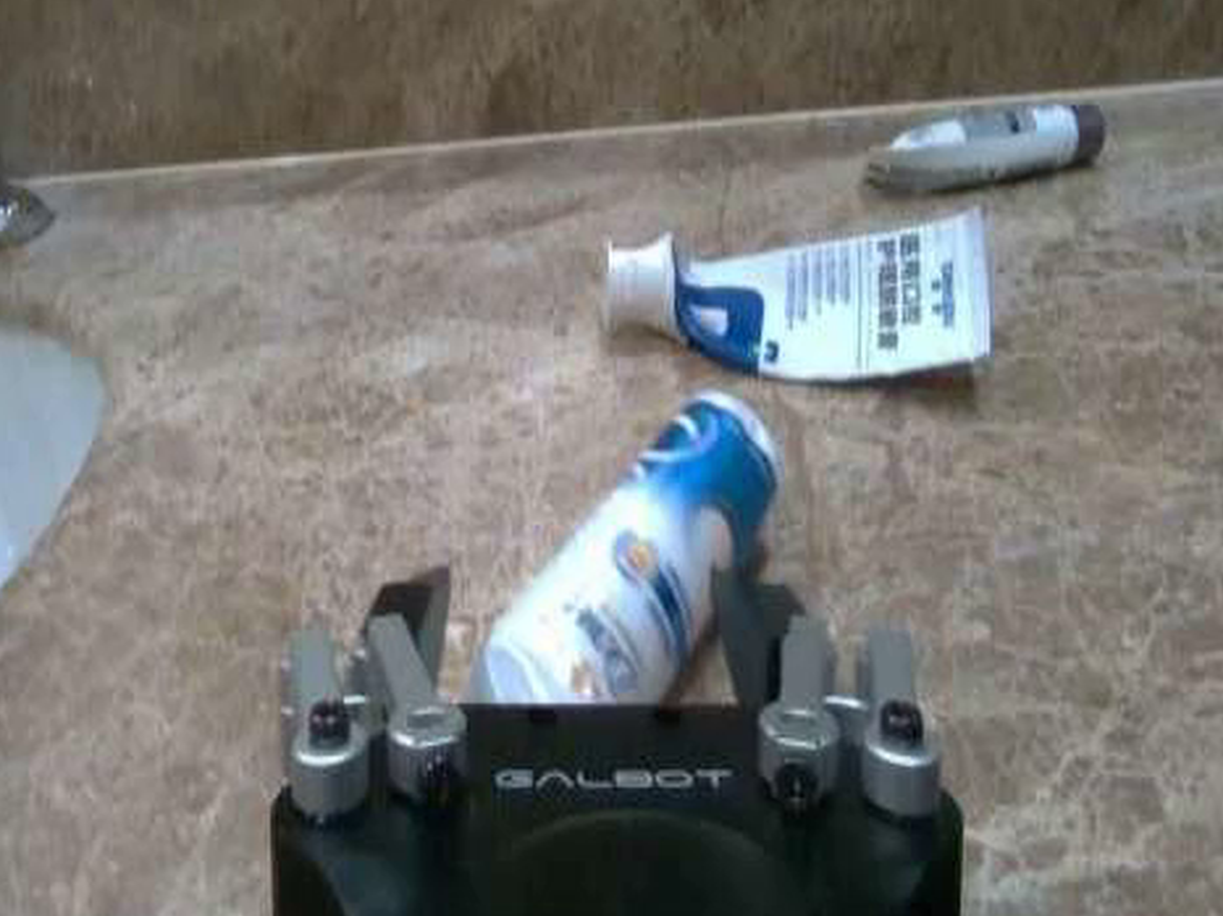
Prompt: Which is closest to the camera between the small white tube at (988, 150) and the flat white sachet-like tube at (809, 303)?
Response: flat white sachet-like tube

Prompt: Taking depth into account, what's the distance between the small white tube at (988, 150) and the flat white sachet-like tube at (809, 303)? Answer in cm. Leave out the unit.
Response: 13.0

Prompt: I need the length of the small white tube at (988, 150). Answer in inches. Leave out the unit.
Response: 4.3

